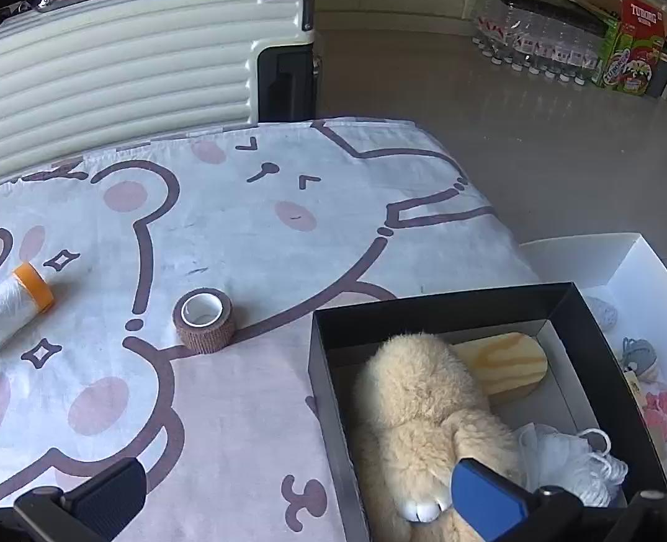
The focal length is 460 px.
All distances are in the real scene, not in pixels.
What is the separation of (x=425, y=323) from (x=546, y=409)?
121mm

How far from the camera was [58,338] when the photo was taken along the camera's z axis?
1.057 feet

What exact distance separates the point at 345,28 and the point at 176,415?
4.299 ft

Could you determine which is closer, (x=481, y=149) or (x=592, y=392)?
(x=592, y=392)

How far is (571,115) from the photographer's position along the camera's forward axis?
1.103 m

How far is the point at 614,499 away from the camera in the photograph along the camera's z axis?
23.7 cm

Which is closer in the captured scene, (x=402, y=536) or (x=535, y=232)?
(x=402, y=536)

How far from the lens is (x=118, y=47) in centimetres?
40.3

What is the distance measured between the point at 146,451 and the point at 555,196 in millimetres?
819

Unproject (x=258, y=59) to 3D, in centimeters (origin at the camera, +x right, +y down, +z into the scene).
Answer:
(-7.7, -23.7, 47.1)

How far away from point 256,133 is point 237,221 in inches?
5.41

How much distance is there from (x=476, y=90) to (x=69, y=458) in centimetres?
115.5

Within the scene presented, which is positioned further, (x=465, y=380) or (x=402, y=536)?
(x=465, y=380)

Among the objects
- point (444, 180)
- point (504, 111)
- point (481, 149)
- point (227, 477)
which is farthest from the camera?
point (504, 111)

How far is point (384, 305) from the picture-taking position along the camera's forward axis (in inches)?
11.15

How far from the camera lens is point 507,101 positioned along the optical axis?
3.533 feet

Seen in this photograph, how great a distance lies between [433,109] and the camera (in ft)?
3.217

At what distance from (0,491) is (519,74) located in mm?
1482

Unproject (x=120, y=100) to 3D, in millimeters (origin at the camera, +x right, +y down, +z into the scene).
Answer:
(-226, -197, 449)

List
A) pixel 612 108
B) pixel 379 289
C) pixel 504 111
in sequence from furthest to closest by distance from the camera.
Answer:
pixel 612 108 > pixel 504 111 > pixel 379 289

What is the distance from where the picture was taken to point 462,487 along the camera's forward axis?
122mm

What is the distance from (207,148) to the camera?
1.591 feet

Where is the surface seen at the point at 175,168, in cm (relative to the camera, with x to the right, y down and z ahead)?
(-16.3, -11.3, 46.5)
